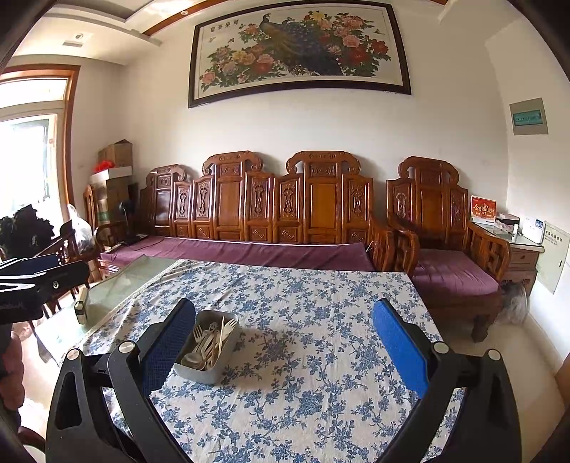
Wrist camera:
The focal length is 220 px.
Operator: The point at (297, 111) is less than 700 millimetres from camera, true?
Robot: no
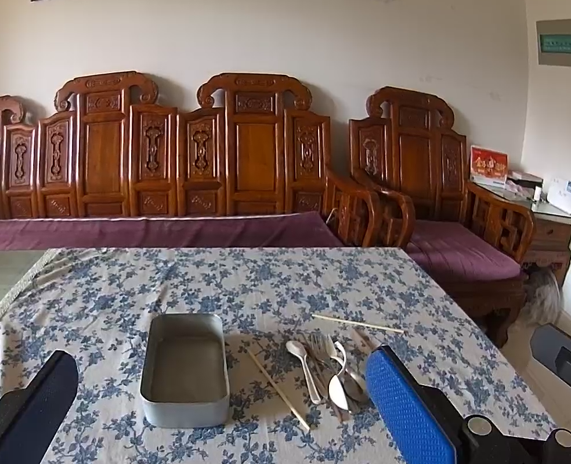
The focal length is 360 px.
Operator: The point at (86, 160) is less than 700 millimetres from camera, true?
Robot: no
